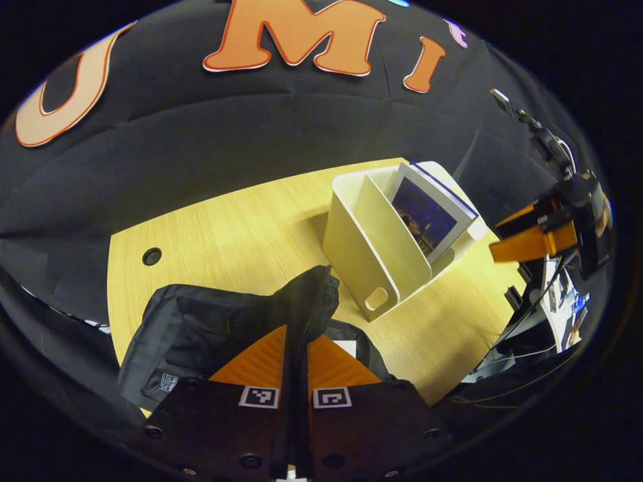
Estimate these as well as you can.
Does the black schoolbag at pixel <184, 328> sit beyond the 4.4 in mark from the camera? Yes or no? yes
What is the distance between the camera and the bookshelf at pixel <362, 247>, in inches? 12.9 in
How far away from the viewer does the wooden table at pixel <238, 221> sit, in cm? 50.0 cm
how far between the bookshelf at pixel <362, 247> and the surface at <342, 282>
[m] 0.145 m
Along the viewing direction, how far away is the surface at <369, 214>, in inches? 16.3 in
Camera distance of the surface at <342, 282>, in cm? 44.0 cm
